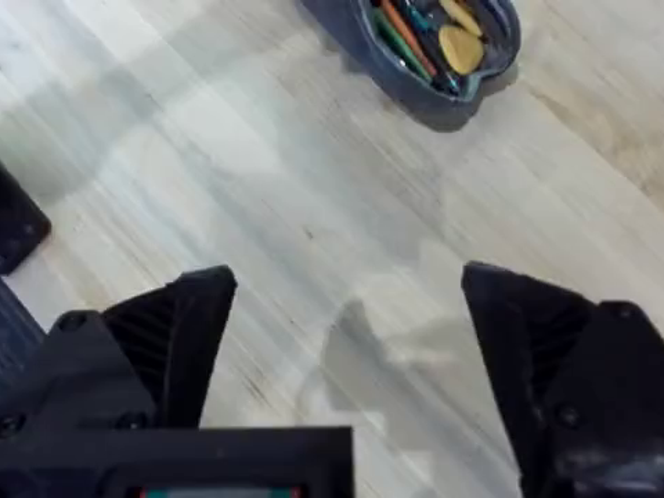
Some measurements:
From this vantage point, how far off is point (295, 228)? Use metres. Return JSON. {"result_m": 0.438}
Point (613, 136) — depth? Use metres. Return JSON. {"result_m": 0.396}
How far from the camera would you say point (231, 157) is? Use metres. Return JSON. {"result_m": 0.453}
